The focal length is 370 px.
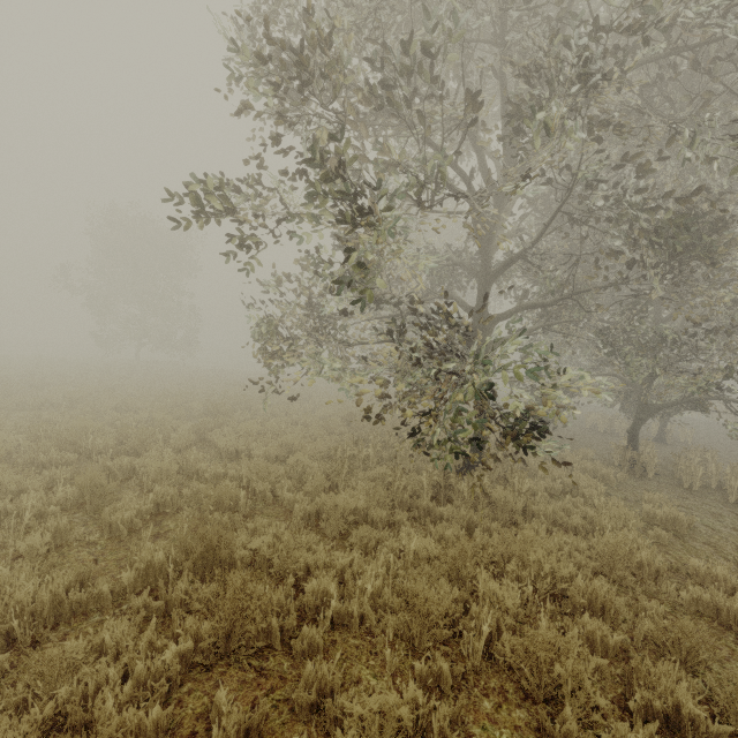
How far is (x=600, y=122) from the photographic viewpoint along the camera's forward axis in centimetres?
577

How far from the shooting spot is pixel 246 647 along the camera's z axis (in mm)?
3576

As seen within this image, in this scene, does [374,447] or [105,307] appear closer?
[374,447]

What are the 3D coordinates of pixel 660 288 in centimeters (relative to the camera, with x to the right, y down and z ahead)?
(567, -156, 718)

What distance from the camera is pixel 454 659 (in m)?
3.71

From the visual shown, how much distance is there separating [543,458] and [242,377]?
74.5ft

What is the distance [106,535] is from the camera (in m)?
5.34

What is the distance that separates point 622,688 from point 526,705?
3.46 feet

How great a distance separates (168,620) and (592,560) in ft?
18.4

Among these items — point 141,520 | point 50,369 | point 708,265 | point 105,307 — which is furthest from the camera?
point 105,307

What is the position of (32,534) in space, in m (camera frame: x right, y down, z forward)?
(-4.18, 2.06, 4.59)

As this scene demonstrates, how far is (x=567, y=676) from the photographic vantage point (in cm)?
318

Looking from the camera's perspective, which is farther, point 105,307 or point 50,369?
point 105,307

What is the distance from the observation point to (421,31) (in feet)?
20.7

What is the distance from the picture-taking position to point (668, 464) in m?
13.1

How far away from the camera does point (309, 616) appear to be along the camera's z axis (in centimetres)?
407

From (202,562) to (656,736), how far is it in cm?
459

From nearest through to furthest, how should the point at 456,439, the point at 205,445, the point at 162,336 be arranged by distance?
1. the point at 456,439
2. the point at 205,445
3. the point at 162,336

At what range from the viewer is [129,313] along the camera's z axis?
33.1 metres

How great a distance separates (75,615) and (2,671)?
747 millimetres

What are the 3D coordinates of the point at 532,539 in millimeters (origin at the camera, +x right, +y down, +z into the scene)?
(2211, 2305, 5000)

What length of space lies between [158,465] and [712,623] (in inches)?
343
